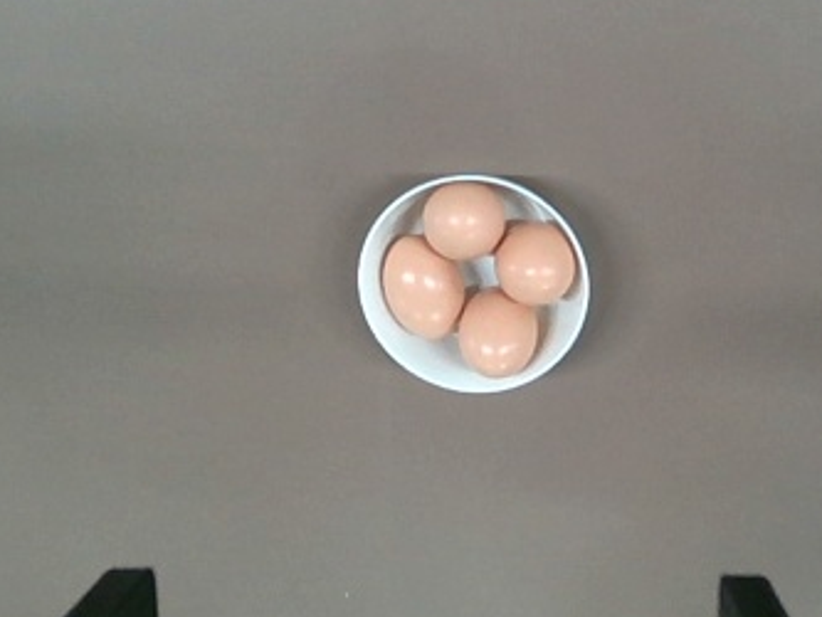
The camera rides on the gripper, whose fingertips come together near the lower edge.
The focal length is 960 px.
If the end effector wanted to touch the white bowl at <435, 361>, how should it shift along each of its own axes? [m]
Left: 0.026 m, down: 0.042 m, forward: 0.351 m.
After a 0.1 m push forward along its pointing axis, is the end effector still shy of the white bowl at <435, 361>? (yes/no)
Yes.
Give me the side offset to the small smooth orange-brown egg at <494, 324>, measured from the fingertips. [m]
Right: 0.006 m.
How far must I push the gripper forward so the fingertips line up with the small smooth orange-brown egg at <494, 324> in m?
0.330 m.
